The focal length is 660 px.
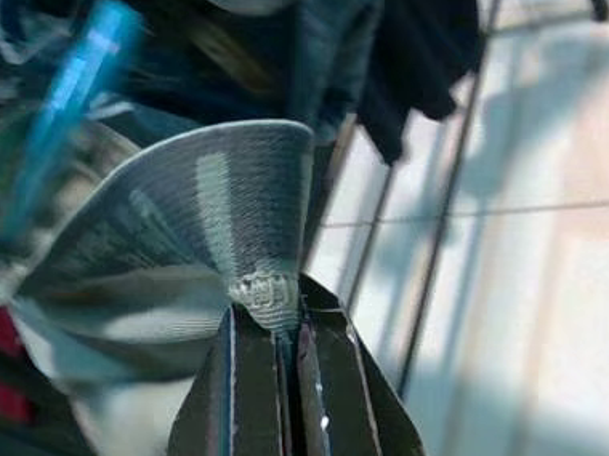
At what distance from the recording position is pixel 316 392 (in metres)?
0.077

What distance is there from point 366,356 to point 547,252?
96.2 centimetres

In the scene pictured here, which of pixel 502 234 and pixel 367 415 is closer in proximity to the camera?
pixel 367 415

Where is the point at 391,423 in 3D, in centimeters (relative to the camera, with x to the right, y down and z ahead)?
(1.0, 2.3, 7.6)

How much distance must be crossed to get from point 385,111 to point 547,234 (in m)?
0.313

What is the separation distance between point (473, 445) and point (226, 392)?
880mm

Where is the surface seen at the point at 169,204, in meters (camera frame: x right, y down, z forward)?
(-0.020, -0.004, 0.095)

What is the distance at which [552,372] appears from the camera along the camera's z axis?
0.887 m

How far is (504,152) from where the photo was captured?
112.3 centimetres

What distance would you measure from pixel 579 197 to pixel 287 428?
102.0 centimetres

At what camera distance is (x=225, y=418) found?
73 mm

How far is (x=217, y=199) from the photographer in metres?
0.089

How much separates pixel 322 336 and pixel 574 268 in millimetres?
944

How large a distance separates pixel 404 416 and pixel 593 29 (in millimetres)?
1260

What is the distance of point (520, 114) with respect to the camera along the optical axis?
1.153 metres

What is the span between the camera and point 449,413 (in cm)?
92.0

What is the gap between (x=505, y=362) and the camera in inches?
36.31

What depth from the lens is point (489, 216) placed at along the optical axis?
1065 millimetres

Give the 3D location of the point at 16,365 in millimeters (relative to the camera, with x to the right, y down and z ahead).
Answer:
(-170, 81, 364)
